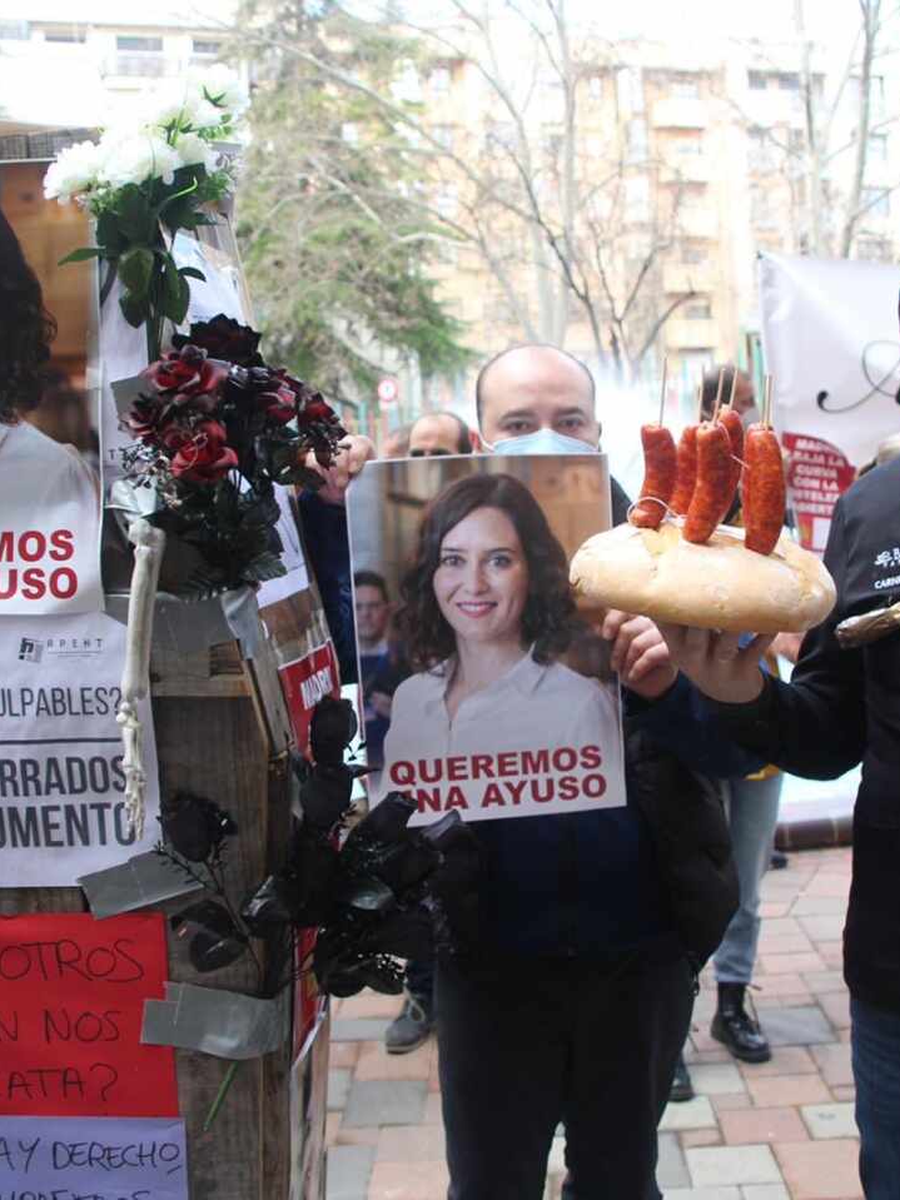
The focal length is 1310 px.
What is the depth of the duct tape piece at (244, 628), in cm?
162.1
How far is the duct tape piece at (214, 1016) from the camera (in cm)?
163.4
